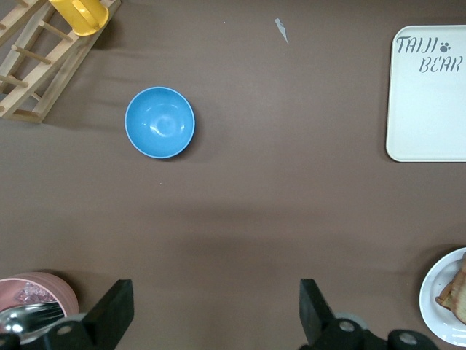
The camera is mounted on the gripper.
**Question:** To move the pink bowl at (49,282) toward the middle of the image, do I slide it right or left?
[A] right
[B] left
**Answer:** A

**Question:** On a centred gripper, which side is a bumper pad against the pink bowl at (49,282) least needed, right or left?
[A] left
[B] right
**Answer:** B

